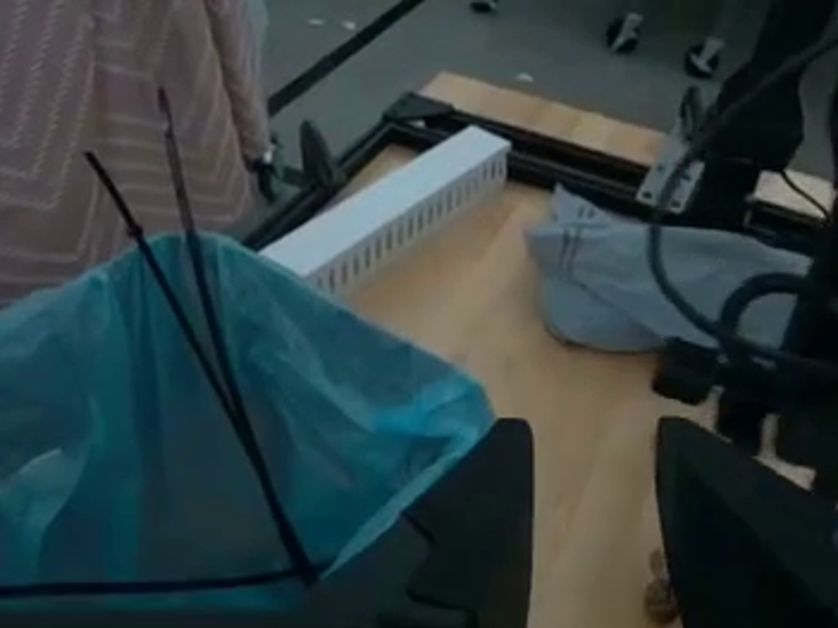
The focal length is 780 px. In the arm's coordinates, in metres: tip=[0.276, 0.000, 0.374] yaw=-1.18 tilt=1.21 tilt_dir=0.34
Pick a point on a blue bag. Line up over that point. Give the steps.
Blue bag: pixel (77, 433)
Where the gripper would land: below the picture
Offset right in the picture ≈ -0.180 m
Offset up in the picture ≈ 0.146 m
Picture right, in the arm's axes = (cos(yaw), sin(yaw)) = (cos(-1.18), sin(-1.18)) = (0.381, -0.925)
Picture up, in the arm's axes = (-sin(yaw), cos(yaw)) = (0.925, 0.381)
Move = offset right · picture right + offset up · picture up = -0.180 · (0.381, -0.925) + 0.146 · (0.925, 0.381) = (0.066, 0.222) m
Goal = tip + move = (0.276, 0.000) + (0.066, 0.222) = (0.342, 0.222) m
Length of the move = √(0.066² + 0.222²) = 0.232 m
Already lined up (within 0.02 m)? 0.232 ≥ 0.02, so no
